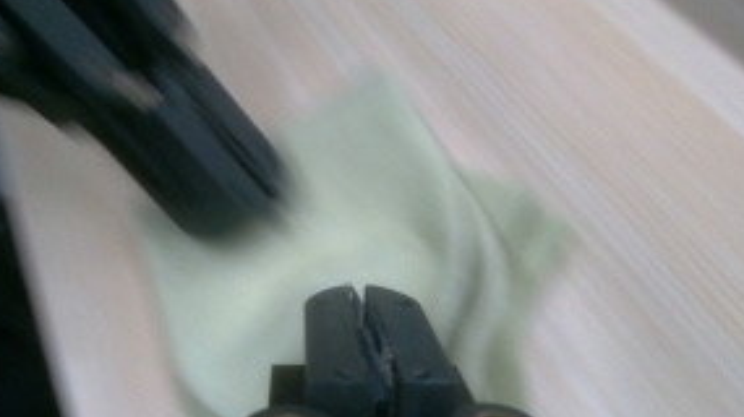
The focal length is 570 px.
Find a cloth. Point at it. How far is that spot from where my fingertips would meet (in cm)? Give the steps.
Where the fingertips would meet: at (349, 327), depth ≈ 11.2 cm
Cloth: at (395, 222), depth ≈ 15.2 cm
Forward = object depth - fingertip depth = 15.2 - 11.2 = 4.0 cm
Right of the fingertips ≈ 1.5 cm
Down from the fingertips ≈ -2.6 cm
Total distance = sqrt(forward^2 + right^2 + down^2) = sqrt(4.0^2 + 1.5^2 + (-2.6)^2) = 5.0 cm
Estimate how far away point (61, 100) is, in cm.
11.3
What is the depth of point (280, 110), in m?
0.173
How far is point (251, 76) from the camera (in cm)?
18.0
